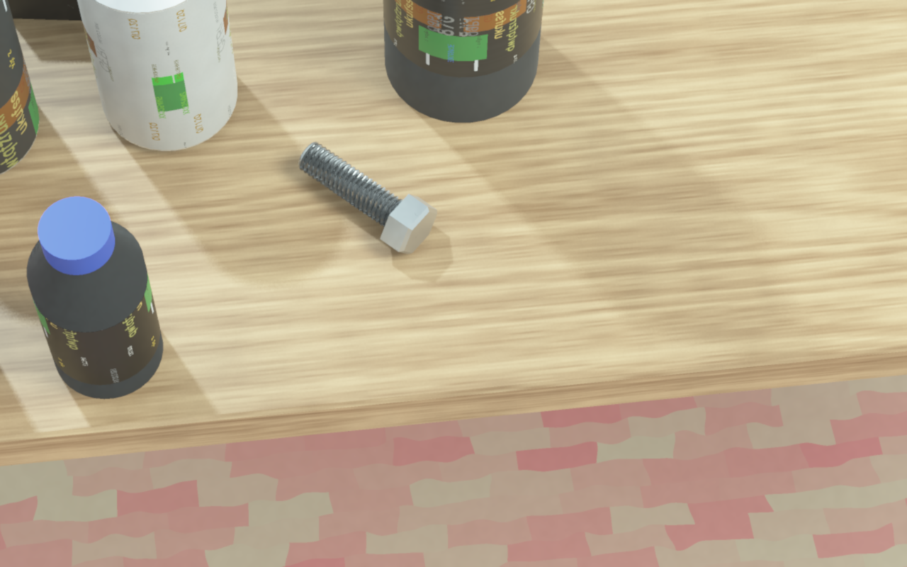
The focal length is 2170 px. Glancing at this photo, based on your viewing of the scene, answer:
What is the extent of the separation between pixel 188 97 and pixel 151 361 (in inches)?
4.92

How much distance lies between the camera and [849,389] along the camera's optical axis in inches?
73.59

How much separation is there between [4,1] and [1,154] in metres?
0.09

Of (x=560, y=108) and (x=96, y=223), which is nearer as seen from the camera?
(x=96, y=223)

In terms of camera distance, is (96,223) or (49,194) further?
(49,194)

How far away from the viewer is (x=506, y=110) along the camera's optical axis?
105.7cm

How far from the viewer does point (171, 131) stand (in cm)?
102.5

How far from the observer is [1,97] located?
0.99 metres

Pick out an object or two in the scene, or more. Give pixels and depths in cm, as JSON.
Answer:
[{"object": "bolt", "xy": [371, 198], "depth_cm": 101.2}]

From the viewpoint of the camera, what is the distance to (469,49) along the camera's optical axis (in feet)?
3.28

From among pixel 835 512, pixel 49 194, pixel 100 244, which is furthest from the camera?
pixel 835 512

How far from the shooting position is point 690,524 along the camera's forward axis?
1808mm

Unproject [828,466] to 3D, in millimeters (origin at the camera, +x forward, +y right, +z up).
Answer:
(1835, 317, -154)

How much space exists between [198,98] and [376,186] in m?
0.09

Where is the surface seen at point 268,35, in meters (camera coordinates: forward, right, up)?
(1.077, -0.092, 0.123)

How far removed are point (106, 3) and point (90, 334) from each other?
0.14m

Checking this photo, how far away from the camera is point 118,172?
103.8 cm

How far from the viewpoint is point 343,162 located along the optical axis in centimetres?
102.1
